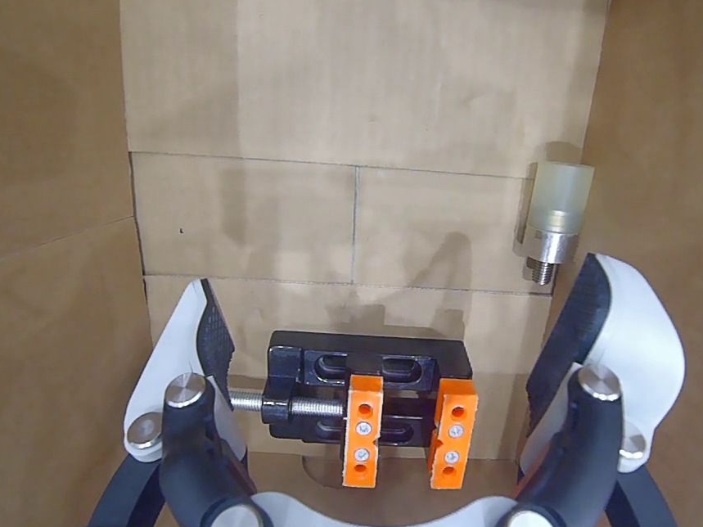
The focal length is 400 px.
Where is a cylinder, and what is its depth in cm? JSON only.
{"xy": [557, 203], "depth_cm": 18.3}
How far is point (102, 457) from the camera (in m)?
0.180
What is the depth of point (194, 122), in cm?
18.6
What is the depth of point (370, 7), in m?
0.175
